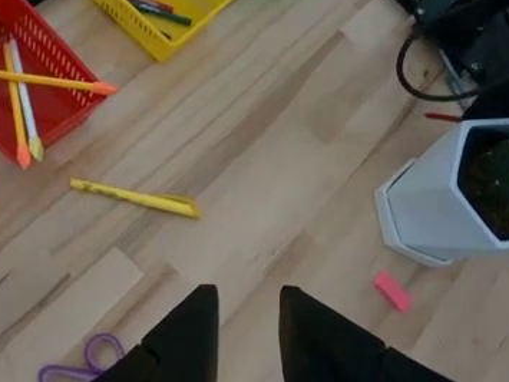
Query: In the gripper frame, what is the left/right and up/down move toward the yellow pencil seen at (98, 88)? No need to be exact. Answer in a sentence.
Result: In the wrist camera view, aligning the jaws with the yellow pencil seen at (98, 88) takes a move of 0.12 m to the left and 0.03 m up.
Query: To get my fingers lined up with the yellow pen seen at (174, 204), which way and how far do I move sideways? No need to be exact. Answer in a sentence.
Result: The horizontal offset in the image from the tool tip to the yellow pen seen at (174, 204) is 0.05 m to the left.
Query: How far is it, along the gripper's heading, from the fingertips to the yellow pen seen at (174, 204)? No need to be exact. Answer in a sentence.
Result: To be level with the yellow pen seen at (174, 204), the gripper must still advance 0.37 m.
Query: What is the depth gap between the gripper fingertips and the yellow pencil seen at (98, 88), along the approach direction only? No need to be exact. Answer in a sentence.
Result: Projected onto the approach axis, the distance from the fingertips to the yellow pencil seen at (98, 88) comes to 0.35 m.
